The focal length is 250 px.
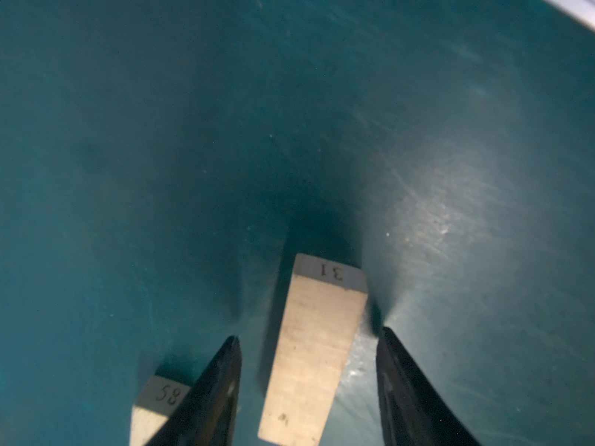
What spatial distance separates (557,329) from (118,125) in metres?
0.172

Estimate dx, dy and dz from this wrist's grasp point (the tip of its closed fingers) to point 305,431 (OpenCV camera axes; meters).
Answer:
(0.004, 0.033, 0.007)

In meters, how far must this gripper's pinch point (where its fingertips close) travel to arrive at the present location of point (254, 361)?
0.028

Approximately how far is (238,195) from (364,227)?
4.6 cm

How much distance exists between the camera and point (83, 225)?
0.327 feet

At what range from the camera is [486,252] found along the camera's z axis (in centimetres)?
8.7

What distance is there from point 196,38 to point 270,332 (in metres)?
0.104

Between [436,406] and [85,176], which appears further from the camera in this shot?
[85,176]

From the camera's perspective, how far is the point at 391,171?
8.1cm

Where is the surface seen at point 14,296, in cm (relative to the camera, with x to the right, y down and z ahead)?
(-12.8, 3.1, 11.6)

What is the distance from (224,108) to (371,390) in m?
0.122

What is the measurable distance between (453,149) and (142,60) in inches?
4.01

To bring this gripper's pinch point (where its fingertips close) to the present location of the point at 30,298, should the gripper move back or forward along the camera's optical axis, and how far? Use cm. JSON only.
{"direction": "forward", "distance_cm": 1.8}

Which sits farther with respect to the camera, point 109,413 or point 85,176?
point 109,413

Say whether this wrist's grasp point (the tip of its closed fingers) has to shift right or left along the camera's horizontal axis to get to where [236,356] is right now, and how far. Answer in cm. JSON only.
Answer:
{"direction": "left", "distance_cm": 2.1}

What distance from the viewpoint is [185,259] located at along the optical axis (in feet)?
0.329

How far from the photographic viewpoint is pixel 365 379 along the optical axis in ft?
0.367

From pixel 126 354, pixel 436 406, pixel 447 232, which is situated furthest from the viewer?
pixel 126 354

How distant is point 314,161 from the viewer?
0.270 feet

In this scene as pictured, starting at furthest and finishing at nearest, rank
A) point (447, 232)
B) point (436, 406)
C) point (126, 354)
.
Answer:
1. point (126, 354)
2. point (447, 232)
3. point (436, 406)

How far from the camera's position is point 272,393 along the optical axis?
0.326ft

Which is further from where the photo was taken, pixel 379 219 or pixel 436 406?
pixel 379 219

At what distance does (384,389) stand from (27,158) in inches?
5.97

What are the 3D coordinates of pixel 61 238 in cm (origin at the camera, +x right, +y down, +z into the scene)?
(-9.7, 0.6, 10.3)

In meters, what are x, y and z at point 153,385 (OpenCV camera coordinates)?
(-0.065, 0.068, 0.118)

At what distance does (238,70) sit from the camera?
7.5cm

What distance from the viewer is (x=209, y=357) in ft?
0.381
